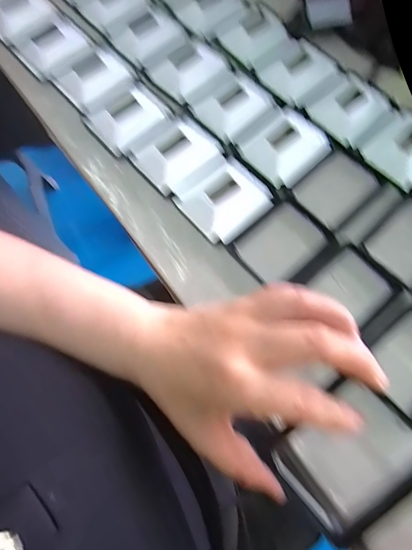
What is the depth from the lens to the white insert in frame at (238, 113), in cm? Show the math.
Opposite edges: (208, 129), (258, 85)
Actual span across the view ≈ 6.8 cm
Span in the image = sqrt((258 - 208)^2 + (129 - 85)^2) = 67 px
Focal length ≈ 350 px
Distance = focal length * actual span / span in the image = 350 * 6.8 / 67 = 35.5 cm
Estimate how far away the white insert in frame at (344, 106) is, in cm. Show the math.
Opposite edges: (372, 86), (327, 133)
Actual span across the view ≈ 6.5 cm
Span in the image = sqrt((372 - 327)^2 + (133 - 86)^2) = 65 px
Distance = focal length * actual span / span in the image = 350 * 6.5 / 65 = 35.0 cm
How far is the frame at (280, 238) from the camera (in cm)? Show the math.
Opposite edges: (250, 270), (312, 221)
Actual span across the view ≈ 7.1 cm
Span in the image = sqrt((312 - 250)^2 + (270 - 221)^2) = 79 px
Distance = focal length * actual span / span in the image = 350 * 7.1 / 79 = 31.5 cm
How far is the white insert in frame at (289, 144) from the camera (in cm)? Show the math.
Opposite edges: (258, 172), (312, 123)
Actual span across the view ≈ 7.1 cm
Span in the image = sqrt((312 - 258)^2 + (172 - 123)^2) = 73 px
Distance = focal length * actual span / span in the image = 350 * 7.1 / 73 = 34.0 cm
